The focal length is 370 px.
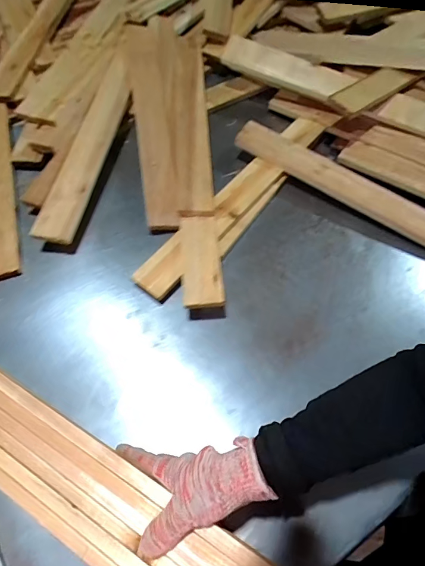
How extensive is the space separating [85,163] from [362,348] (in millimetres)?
559

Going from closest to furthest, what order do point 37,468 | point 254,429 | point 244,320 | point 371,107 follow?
point 37,468, point 254,429, point 244,320, point 371,107

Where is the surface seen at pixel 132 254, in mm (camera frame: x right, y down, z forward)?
(-137, -48, 623)

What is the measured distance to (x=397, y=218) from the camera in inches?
25.57

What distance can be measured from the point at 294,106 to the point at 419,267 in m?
0.409

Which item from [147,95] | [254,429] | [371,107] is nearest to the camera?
[254,429]

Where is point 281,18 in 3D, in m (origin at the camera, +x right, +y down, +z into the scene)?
(0.195, -0.744, 1.027)

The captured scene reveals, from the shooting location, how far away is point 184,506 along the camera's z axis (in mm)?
338

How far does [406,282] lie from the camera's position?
23.59 inches

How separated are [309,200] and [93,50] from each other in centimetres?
57.8

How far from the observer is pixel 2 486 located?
1.267 ft

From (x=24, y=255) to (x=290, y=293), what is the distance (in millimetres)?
446

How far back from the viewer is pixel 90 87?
73.4 centimetres

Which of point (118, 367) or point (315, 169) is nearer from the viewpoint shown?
point (118, 367)

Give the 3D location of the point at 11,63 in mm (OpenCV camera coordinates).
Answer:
(-426, -465, 771)

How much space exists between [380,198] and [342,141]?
0.521 ft

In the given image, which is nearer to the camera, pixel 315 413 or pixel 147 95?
pixel 315 413

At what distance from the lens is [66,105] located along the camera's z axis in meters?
0.712

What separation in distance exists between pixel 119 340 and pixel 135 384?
2.78 inches

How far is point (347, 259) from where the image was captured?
24.45 inches

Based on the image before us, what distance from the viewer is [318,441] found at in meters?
0.339

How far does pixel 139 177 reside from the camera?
67.9 centimetres

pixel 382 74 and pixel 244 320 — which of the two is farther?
pixel 382 74
